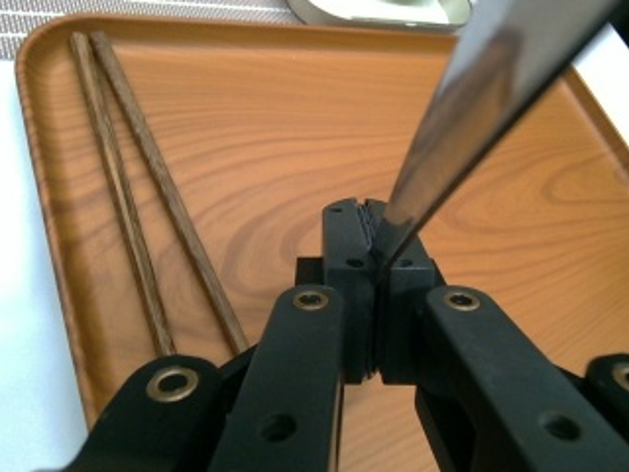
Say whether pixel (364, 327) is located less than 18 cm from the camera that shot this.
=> yes
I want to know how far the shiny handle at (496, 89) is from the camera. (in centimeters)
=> roughly 5 cm
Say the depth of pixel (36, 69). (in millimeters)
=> roughly 170 mm
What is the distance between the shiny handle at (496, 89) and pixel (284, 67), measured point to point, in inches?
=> roughly 8 in
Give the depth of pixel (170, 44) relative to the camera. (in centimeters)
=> roughly 20 cm
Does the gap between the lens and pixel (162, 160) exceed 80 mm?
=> yes
